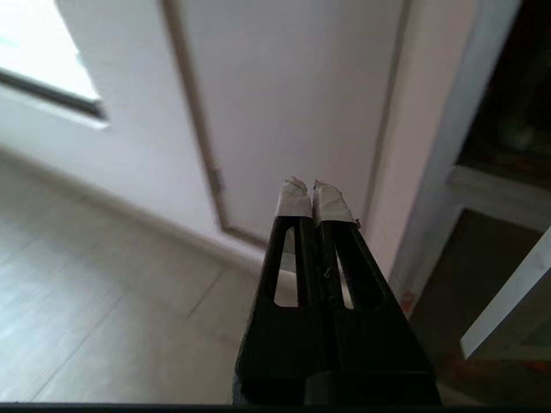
**Hey, which is nearer the camera, the spot at x=539, y=337 or the spot at x=521, y=377?**
spot at x=539, y=337

**Please tell me the depth of the spot at x=487, y=54 as seen from the camera. Give it in inches. Roughly is fine.**
16

**Could you estimate how far the spot at x=23, y=187 is from the camera in inches? Roughly is fine.**
74

**which one is more distant the spot at x=177, y=46 or the spot at x=341, y=49**
spot at x=177, y=46

